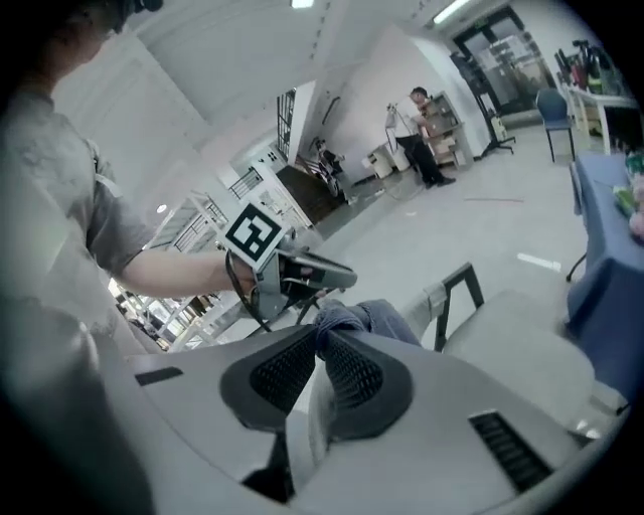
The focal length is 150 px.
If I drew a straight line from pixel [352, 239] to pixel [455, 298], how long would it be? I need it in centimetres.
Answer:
Looks like 183.6 centimetres.
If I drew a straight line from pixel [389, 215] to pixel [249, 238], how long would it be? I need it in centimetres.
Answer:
Looks like 257.0 centimetres.
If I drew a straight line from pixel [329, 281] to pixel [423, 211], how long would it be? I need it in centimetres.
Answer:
Looks like 217.4 centimetres.
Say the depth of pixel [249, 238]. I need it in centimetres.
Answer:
The depth is 16.6 centimetres.
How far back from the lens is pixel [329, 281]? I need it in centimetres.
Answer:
That's 20.2 centimetres.
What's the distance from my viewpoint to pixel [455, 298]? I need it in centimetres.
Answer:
Roughly 77.6 centimetres.
